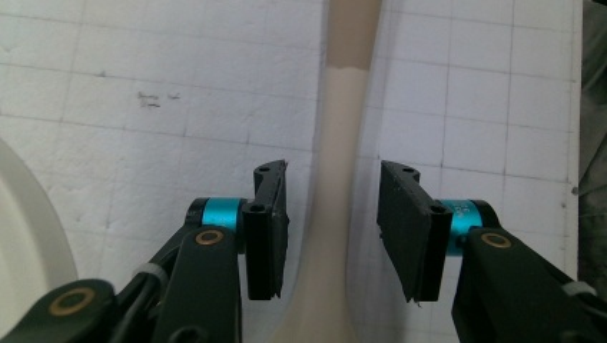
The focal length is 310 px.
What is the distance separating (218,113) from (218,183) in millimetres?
26

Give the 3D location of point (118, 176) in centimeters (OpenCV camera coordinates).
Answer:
(-6.9, 0.2, 11.5)

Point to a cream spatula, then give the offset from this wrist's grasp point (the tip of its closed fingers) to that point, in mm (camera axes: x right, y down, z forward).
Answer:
(337, 215), offset (1, 7, -12)

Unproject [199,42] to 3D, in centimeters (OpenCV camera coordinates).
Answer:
(-4.0, -5.0, 11.9)

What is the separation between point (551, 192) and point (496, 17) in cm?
7.0

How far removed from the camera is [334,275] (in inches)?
3.90

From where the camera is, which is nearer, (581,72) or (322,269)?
(322,269)

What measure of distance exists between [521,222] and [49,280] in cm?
16.6

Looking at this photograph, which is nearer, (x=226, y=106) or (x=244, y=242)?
(x=244, y=242)

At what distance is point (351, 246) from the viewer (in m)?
0.11

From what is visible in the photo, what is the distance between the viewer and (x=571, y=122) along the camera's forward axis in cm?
11.7

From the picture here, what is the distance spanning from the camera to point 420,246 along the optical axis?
0.222ft

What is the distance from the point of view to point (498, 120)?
4.61 inches

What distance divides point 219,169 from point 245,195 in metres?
0.01

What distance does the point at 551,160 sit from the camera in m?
0.12

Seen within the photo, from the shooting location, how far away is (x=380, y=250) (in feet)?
0.37

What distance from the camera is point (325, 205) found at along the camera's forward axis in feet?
0.34
